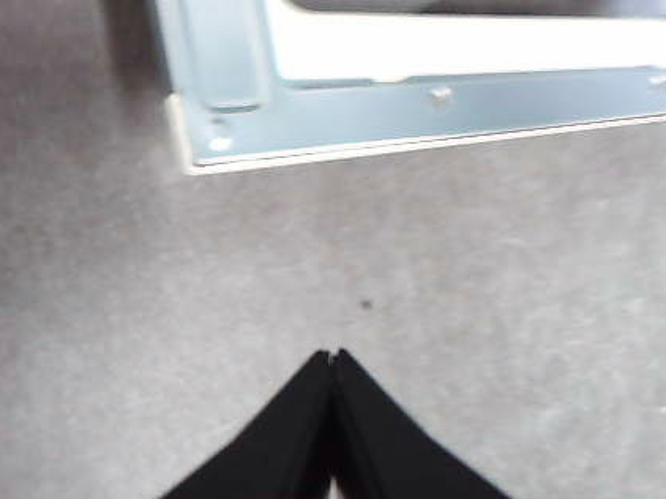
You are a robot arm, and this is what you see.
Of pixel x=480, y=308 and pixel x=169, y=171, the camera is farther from pixel x=480, y=308.
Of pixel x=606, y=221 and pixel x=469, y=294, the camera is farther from pixel x=606, y=221.
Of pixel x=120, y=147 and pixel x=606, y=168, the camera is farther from pixel x=606, y=168.
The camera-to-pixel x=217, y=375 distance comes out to 215 millimetres.
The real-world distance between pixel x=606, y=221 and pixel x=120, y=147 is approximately 227 millimetres.
